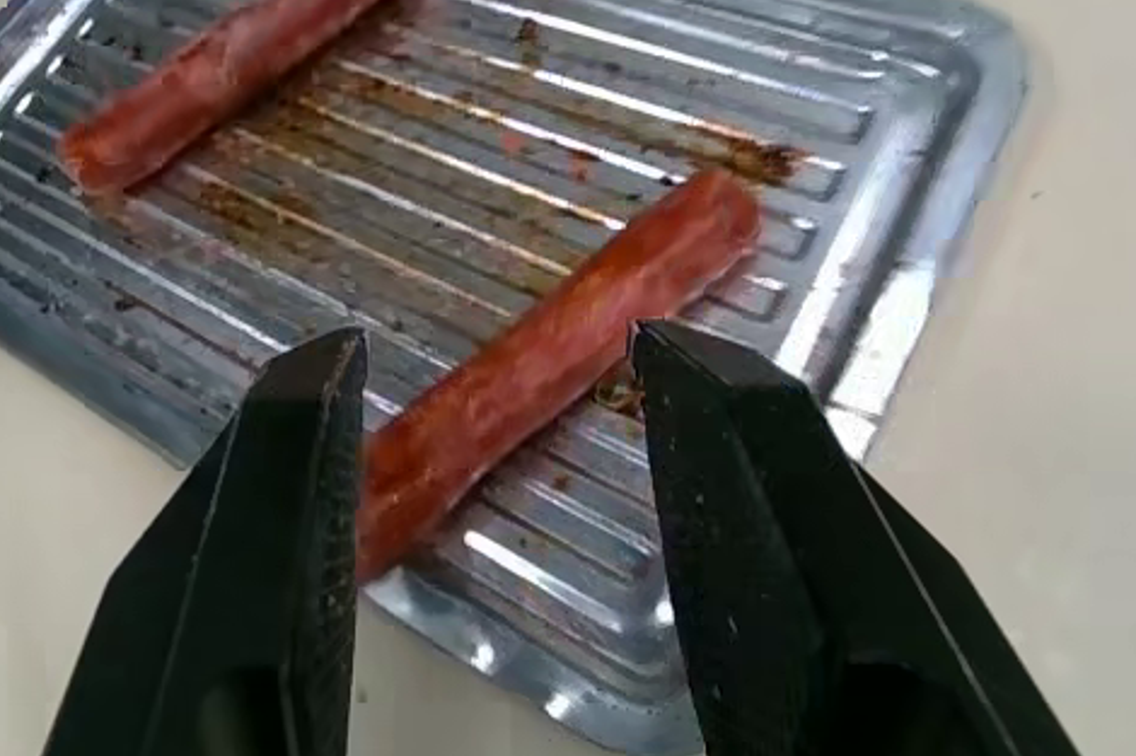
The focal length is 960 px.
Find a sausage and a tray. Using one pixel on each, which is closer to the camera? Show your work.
Sausage: at (545, 363), depth: about 16.0 cm
Tray: at (571, 59), depth: about 19.9 cm
Compare the depths: 16.0 < 19.9
Closer to the camera: sausage
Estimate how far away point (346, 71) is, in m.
0.21
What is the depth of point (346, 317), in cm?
18.8
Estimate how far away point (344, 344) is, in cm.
9.3
